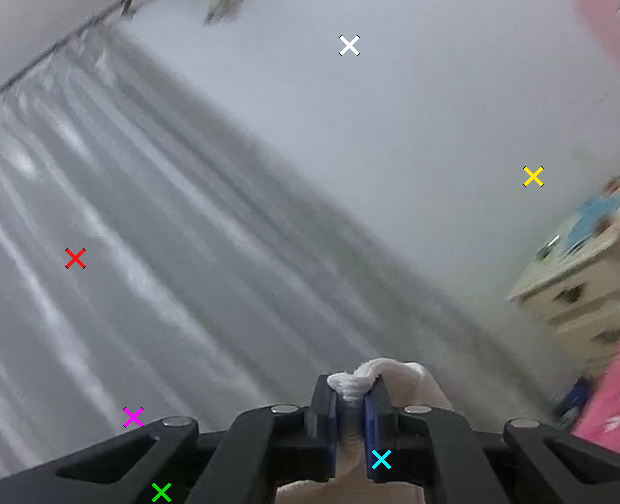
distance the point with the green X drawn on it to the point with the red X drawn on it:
5.2ft
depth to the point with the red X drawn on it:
4.8ft
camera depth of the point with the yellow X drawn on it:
4.9ft
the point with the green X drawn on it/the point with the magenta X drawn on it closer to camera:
the point with the green X drawn on it
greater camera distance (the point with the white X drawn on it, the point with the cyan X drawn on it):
the point with the white X drawn on it
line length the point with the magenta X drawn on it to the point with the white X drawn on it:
4.7ft
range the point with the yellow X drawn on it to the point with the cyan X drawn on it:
5.3ft
